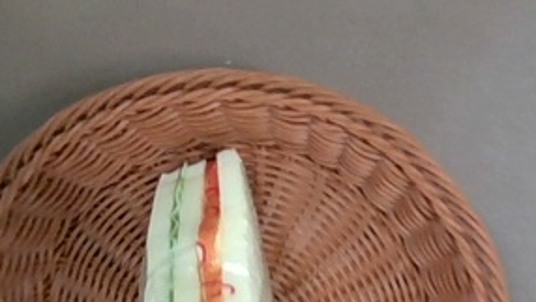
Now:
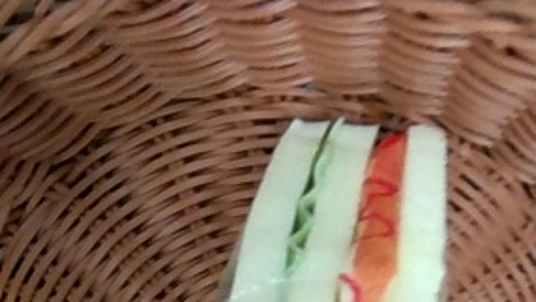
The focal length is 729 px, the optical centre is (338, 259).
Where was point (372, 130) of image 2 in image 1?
[199, 166]
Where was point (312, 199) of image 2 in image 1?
[175, 215]
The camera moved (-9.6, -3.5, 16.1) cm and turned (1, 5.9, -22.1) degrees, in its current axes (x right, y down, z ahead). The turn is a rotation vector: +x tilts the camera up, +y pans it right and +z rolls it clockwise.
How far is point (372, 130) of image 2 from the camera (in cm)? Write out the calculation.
Match in image 1: (199, 166)
Lens distortion: small
With the camera's turn undone = (199, 166) rotated by (-1, -5.9, 22.1) degrees = (166, 116)
Parallax in x = 166 - 372 = -206 px
Pixels from centre = 166 - 338 = -172 px
Depth = (focal length * move right - pixels from centre * move ahead) / parallax = (729 * (-9.6) - (-172) * 16.1) / (-206) = (-6998.4 - (-2769.2)) / (-206) = -4229.2 / (-206) = 20.5 cm
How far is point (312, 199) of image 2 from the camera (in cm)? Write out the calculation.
Match in image 1: (175, 215)
Lens distortion: small
With the camera's turn undone = (175, 215) rotated by (-1, -5.9, 22.1) degrees = (123, 152)
Parallax in x = 123 - 312 = -189 px
Pixels from centre = 123 - 338 = -215 px
Depth = (focal length * move right - pixels from centre * move ahead) / parallax = (729 * (-9.6) - (-215) * 16.1) / (-189) = (-6998.4 - (-3461.5)) / (-189) = -3536.9 / (-189) = 18.7 cm
